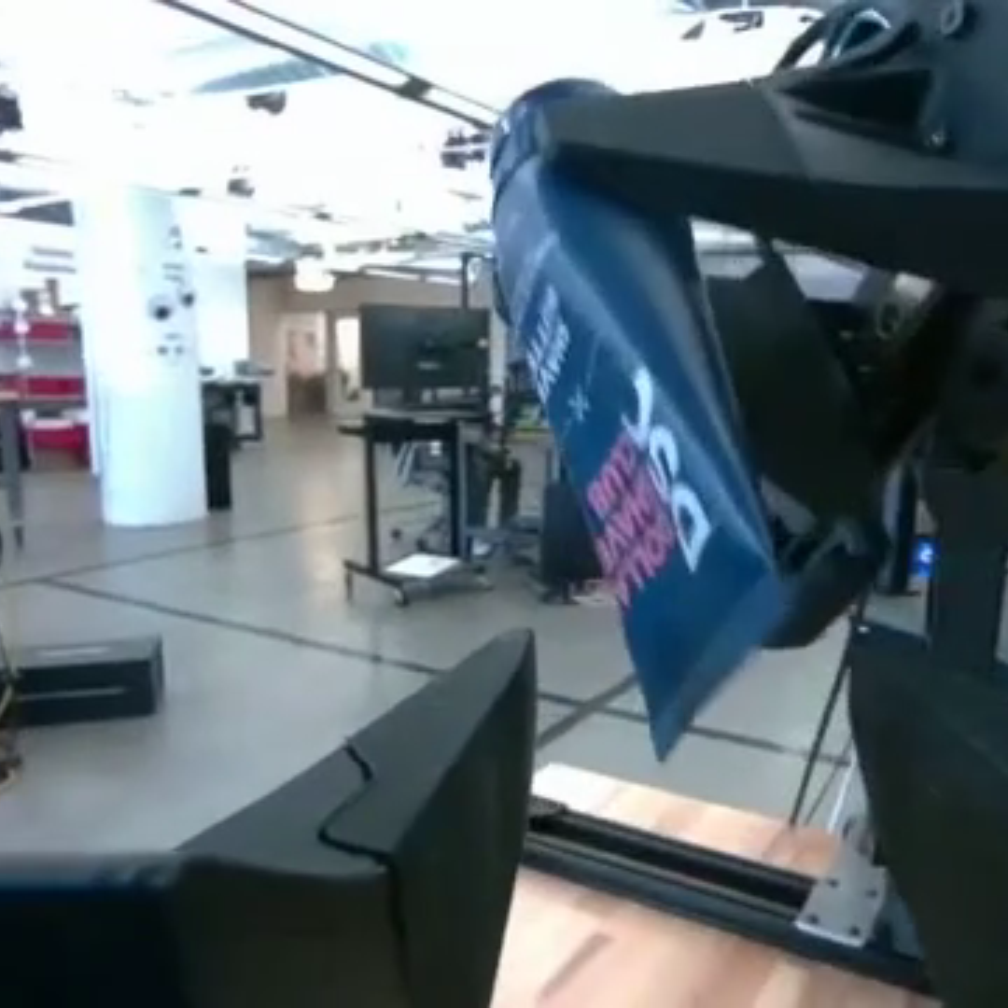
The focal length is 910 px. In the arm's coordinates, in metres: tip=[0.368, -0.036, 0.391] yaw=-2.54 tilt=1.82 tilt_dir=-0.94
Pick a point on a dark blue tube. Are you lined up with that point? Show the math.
Dark blue tube: pixel (600, 289)
Going straight down, the gripper lands at: (696, 670)
Offset right in the picture ≈ -0.017 m
Offset up in the picture ≈ 0.021 m
Picture right, in the arm's axes = (cos(yaw), sin(yaw)) = (cos(-2.54), sin(-2.54)) = (-0.824, -0.566)
Picture up, in the arm's axes = (-sin(yaw), cos(yaw)) = (0.566, -0.824)
Move = offset right × picture right + offset up × picture up = -0.017 × (-0.824, -0.566) + 0.021 × (0.566, -0.824) = (0.026, -0.008) m
Goal = tip + move = (0.368, -0.036) + (0.026, -0.008) = (0.394, -0.044) m
Length of the move = √(0.026² + (-0.008)²) = 0.027 m
Lined up (within 0.02 m)? 0.027 ≥ 0.02, so no
